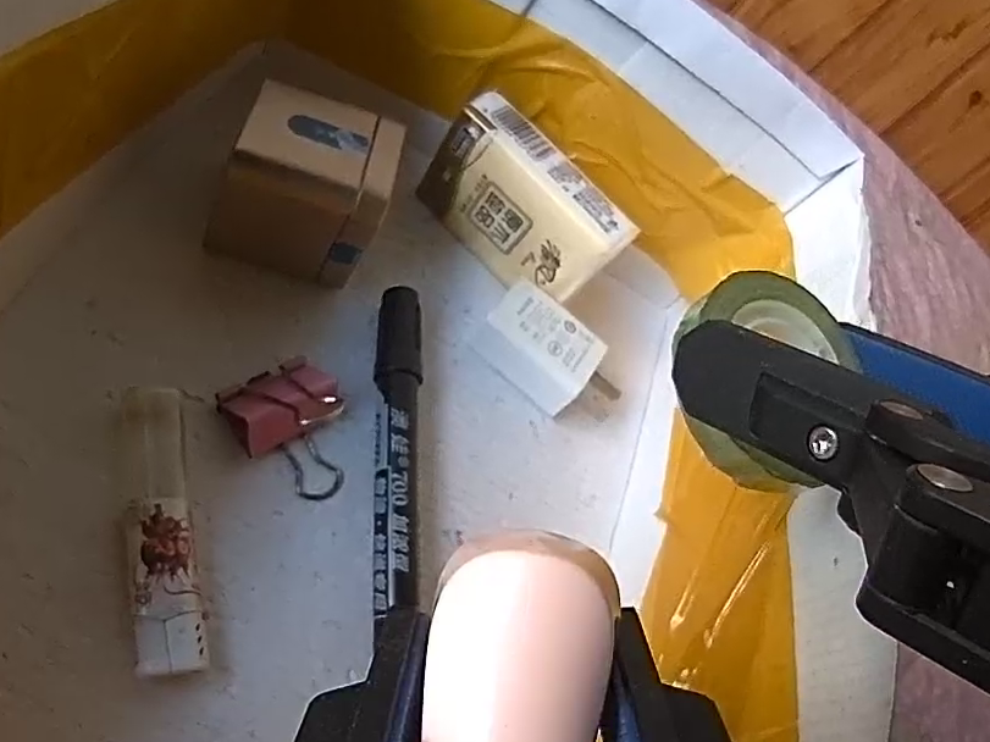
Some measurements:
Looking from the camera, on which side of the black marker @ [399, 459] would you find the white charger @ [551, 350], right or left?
right
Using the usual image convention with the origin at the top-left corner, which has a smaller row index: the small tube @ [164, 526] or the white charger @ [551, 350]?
the white charger
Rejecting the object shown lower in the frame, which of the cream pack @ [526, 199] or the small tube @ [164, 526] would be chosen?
the cream pack
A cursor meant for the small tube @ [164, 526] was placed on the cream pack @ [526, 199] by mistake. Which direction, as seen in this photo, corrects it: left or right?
left
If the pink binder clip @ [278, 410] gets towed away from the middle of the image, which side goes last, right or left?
right
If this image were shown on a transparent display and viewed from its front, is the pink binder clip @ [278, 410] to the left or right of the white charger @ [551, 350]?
left
